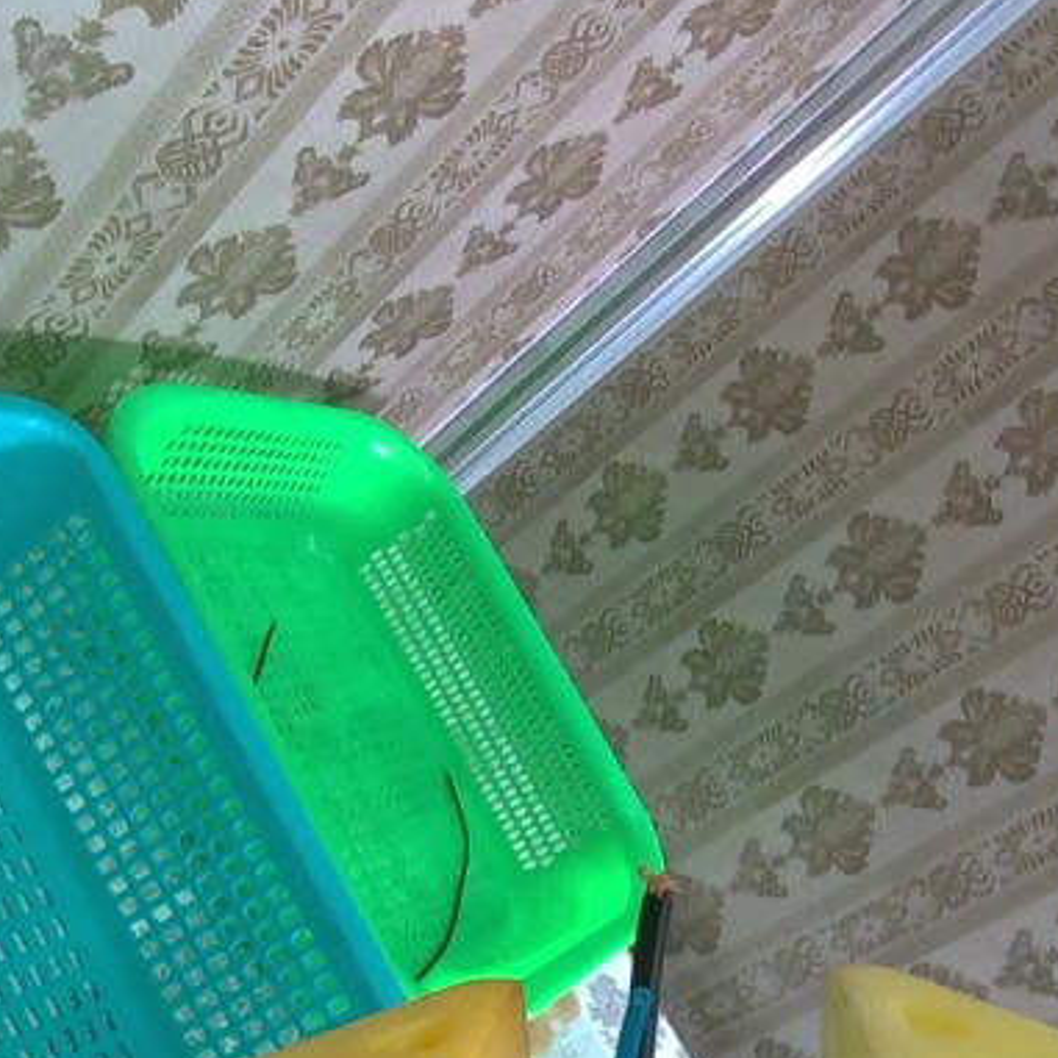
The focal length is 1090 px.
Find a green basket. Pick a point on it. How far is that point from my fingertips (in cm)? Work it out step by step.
Where the fingertips would meet: at (677, 1027), depth ~ 9.4 cm
Green basket: at (476, 812), depth ~ 70.9 cm
Ahead = object depth - fingertip depth = 70.9 - 9.4 = 61.5 cm
Right of the fingertips ~ -12.0 cm
Down from the fingertips ~ 8.4 cm
Total distance = sqrt(ahead**2 + right**2 + down**2) = sqrt(61.5**2 + (-12.0)**2 + 8.4**2) = 63.2 cm
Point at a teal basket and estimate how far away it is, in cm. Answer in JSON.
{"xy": [51, 895], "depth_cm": 46.2}
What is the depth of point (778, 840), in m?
0.783
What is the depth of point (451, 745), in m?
0.725
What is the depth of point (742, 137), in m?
0.704
